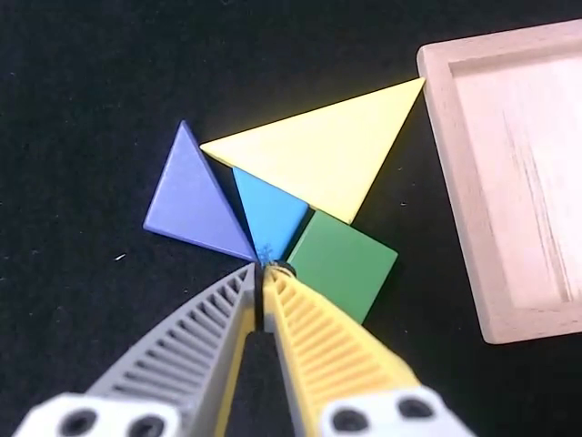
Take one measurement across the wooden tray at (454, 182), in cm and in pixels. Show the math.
Physical span ≈ 11.9 cm
Edge pixels: (498, 33), (547, 336)
Span in the image = √((547 − 498)² + (336 − 33)²) = 307 px
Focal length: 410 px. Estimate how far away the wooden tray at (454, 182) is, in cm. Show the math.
Depth = focal length × physical span / span in the image = 410 × 11.9 / 307 = 15.9 cm
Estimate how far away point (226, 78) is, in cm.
18.9
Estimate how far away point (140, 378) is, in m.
0.082
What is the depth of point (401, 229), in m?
0.164
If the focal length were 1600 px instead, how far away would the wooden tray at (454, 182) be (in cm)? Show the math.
Depth = focal length × physical span / span in the image = 1600 × 11.9 / 307 = 62.0 cm
